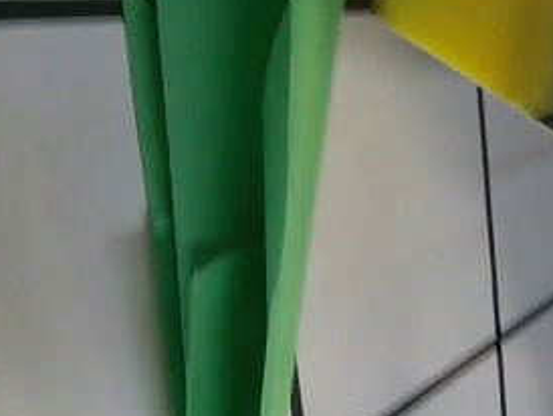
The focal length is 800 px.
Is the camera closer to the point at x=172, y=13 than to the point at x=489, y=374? Yes.
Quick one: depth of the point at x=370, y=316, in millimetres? Around 193 millimetres.
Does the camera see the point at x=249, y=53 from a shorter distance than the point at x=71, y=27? No.
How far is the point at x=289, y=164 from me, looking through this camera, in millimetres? Around 150 millimetres.
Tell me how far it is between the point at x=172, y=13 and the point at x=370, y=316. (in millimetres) Around 89 millimetres.
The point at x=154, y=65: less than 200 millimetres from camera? Yes.
